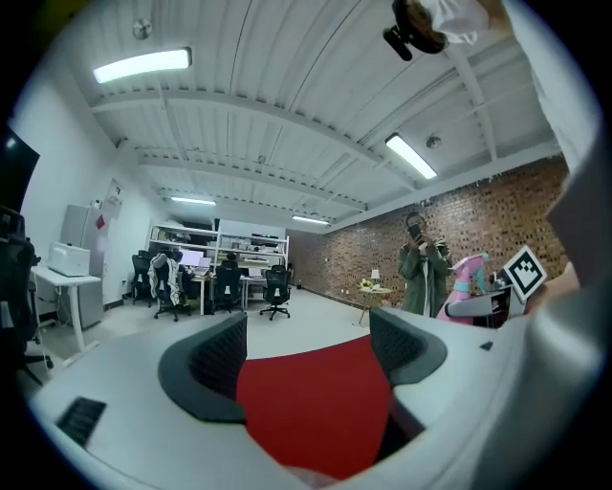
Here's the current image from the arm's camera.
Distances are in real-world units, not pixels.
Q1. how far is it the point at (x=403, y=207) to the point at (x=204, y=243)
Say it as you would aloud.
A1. Eighteen feet.

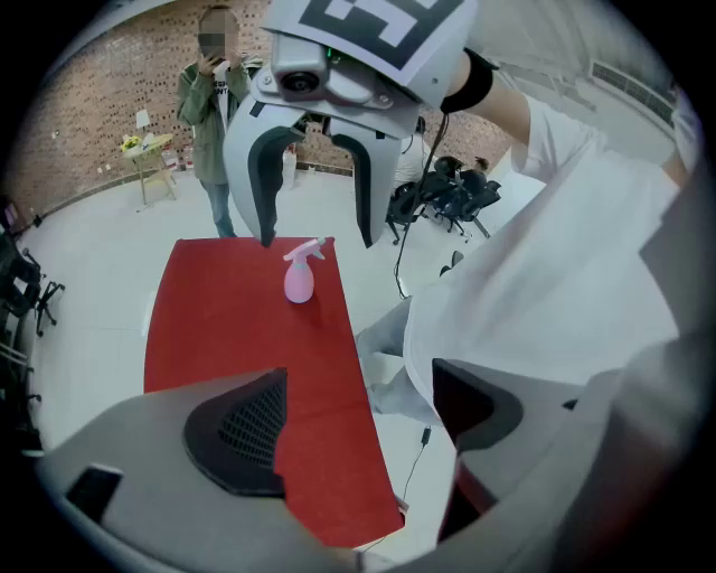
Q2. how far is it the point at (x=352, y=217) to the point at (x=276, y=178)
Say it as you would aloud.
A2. Six feet.

